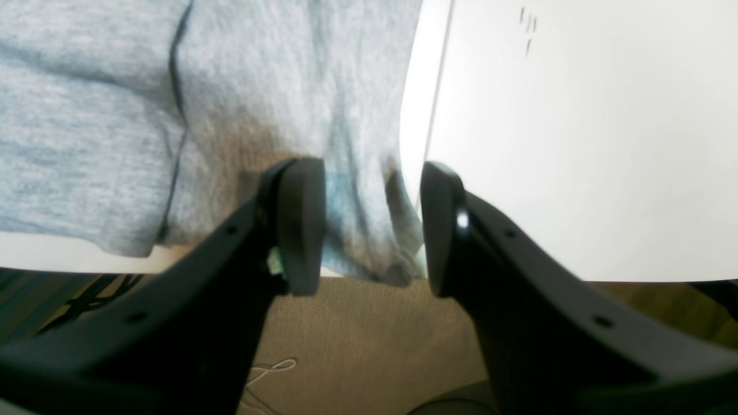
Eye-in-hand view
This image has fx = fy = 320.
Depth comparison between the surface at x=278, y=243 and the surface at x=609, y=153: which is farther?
surface at x=609, y=153

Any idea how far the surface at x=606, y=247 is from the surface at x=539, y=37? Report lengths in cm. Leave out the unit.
12.7

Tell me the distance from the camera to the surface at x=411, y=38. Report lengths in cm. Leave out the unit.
12.5

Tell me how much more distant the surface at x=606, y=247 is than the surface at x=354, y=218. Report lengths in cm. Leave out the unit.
6.2

